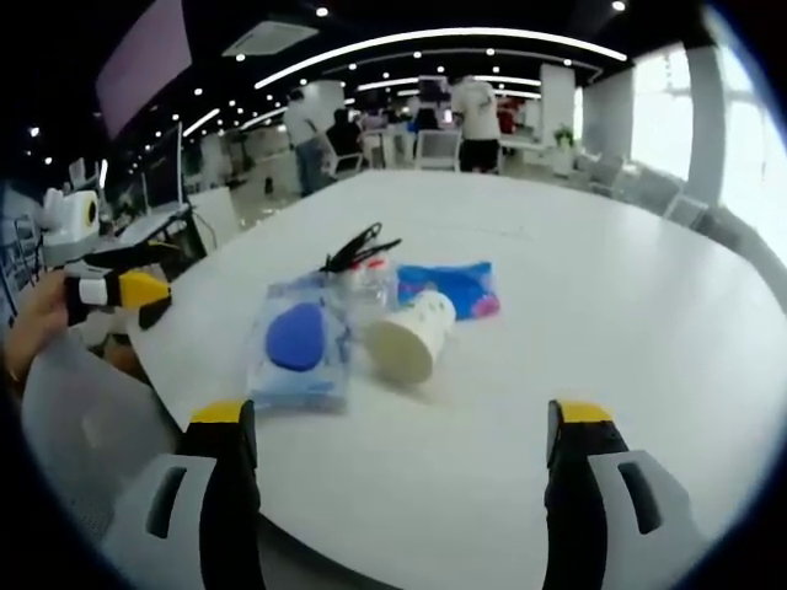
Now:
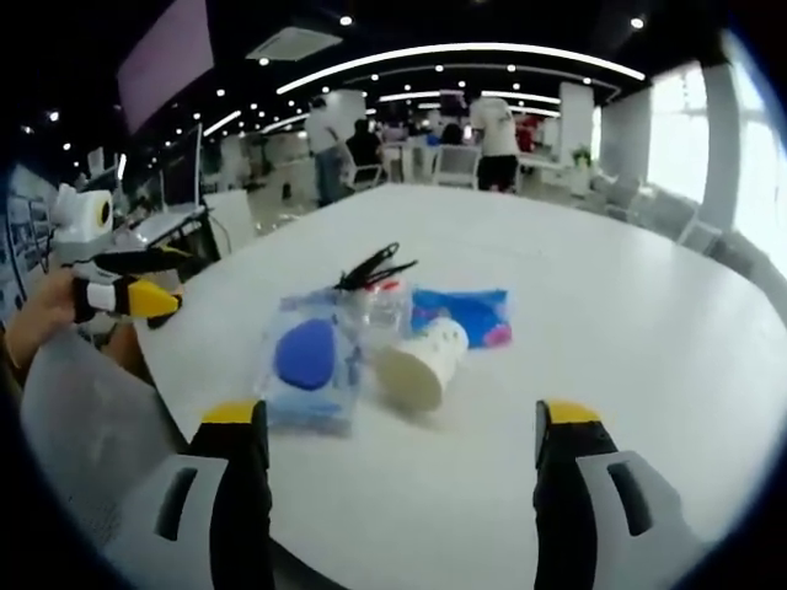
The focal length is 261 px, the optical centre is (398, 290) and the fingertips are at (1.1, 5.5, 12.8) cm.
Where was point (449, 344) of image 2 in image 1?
[436, 315]
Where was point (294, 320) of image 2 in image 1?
[283, 305]
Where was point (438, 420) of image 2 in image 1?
[430, 392]
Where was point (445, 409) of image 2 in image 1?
[436, 380]
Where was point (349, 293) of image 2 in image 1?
[336, 274]
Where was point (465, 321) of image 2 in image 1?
[451, 293]
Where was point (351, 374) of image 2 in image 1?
[341, 352]
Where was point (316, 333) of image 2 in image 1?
[305, 317]
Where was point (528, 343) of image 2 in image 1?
[514, 315]
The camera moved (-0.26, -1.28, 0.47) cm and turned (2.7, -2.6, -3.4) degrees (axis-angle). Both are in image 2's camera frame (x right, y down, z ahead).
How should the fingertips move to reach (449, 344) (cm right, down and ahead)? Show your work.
Same point in image 1: (436, 315)
Lens distortion: too large to triangulate
Estimated depth ≈ 23.2 cm
Right of the camera ≈ 4.6 cm
Down from the camera ≈ 5.0 cm
From the fingertips = (right, down, depth) - fingertips = (4.6, 5.0, 23.2) - (1.1, 5.5, 12.8) = (3.5, -0.5, 10.4) cm
Would closing now pinch that exact spot? no
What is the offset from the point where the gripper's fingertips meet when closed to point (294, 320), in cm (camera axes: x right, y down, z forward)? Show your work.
Same point in image 1: (283, 305)
Lens distortion: small
With the camera's turn undone = (283, 305) rotated by (-2.7, 2.6, 3.4) degrees = (296, 311)
Shift in y = 311 - 320 = -9 px, too small to triangulate
Estimated depth ≈ 34.0 cm
Right of the camera ≈ -14.5 cm
Down from the camera ≈ 4.2 cm
From the fingertips = (right, down, depth) - fingertips = (-14.5, 4.2, 34.0) - (1.1, 5.5, 12.8) = (-15.6, -1.3, 21.2) cm
Would closing now pinch that exact spot? no
